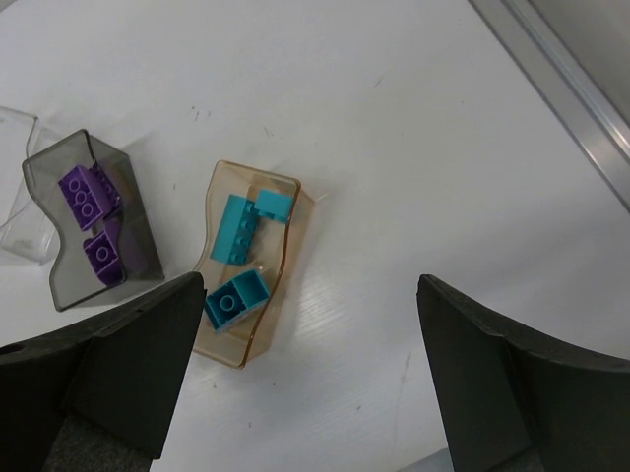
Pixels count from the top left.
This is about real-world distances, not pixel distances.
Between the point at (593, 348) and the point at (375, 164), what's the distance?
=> Approximately 24.0 cm
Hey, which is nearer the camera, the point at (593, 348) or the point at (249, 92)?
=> The point at (593, 348)
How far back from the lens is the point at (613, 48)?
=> Approximately 34.5 cm
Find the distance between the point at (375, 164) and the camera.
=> Approximately 36.9 cm
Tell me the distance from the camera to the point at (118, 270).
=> Approximately 37.0 cm
